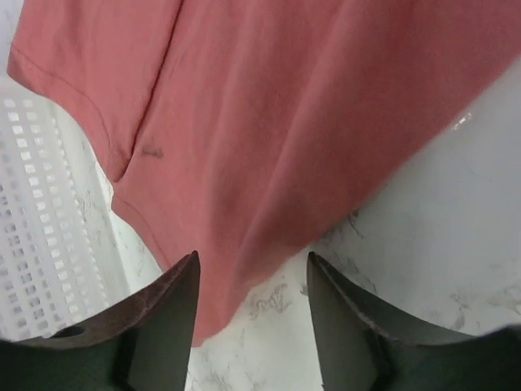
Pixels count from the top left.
Please estimate the fingertips' distance from the cloth located at column 224, row 107. Report lengths in inches. Reply in plain English.
Answer: About 2.6 in straight-line.
